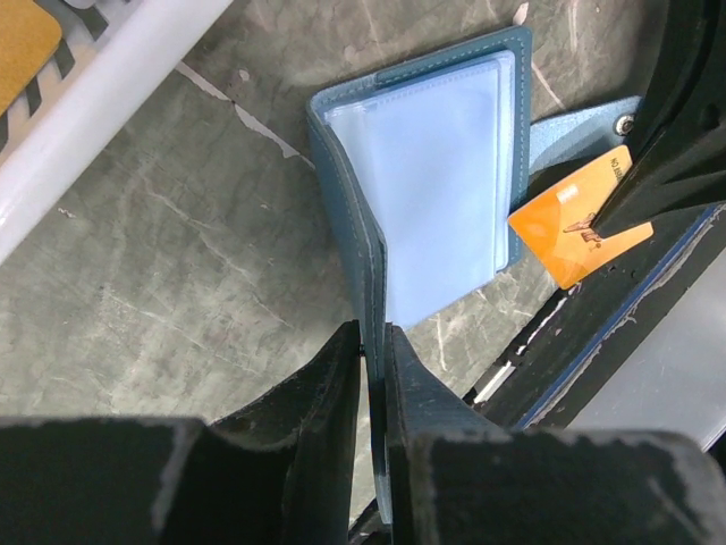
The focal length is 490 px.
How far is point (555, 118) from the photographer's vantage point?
0.190 meters

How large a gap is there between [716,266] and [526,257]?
20.1 cm

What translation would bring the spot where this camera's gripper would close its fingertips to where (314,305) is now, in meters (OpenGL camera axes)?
(-0.021, 0.006, -0.038)

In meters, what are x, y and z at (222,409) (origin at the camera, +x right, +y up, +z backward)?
(-0.054, -0.053, -0.192)

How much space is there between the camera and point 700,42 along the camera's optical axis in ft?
0.491

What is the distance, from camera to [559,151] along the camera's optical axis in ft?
0.656

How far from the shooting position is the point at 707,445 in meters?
0.618

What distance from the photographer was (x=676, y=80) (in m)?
0.165

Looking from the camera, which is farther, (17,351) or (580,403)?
(580,403)

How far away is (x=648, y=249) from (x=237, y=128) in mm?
250

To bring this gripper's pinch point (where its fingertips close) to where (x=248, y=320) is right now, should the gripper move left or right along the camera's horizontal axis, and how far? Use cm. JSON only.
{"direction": "left", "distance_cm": 4.3}

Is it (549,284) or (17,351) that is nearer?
(17,351)

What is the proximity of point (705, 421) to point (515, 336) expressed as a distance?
443 millimetres

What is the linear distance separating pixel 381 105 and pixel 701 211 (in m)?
0.248

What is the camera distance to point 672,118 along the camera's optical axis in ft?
0.572

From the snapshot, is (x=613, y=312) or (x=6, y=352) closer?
(x=6, y=352)

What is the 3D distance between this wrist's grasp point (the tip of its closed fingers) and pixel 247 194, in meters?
0.057

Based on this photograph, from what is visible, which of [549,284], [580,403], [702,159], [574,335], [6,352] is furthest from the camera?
[580,403]

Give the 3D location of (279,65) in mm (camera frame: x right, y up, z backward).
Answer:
(-23, 57, -137)

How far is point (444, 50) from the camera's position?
15.5cm

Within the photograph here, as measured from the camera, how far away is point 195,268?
0.157 m

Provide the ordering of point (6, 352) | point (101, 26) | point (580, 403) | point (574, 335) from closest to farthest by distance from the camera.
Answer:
point (101, 26) < point (6, 352) < point (574, 335) < point (580, 403)

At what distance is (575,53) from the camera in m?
0.183

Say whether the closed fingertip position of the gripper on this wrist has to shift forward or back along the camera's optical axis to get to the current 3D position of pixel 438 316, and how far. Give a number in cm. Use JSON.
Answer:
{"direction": "forward", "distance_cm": 7.5}

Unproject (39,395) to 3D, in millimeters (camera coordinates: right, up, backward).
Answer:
(-99, -38, -154)

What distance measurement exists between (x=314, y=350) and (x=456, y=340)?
77 mm

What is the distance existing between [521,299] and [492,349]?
0.032 metres
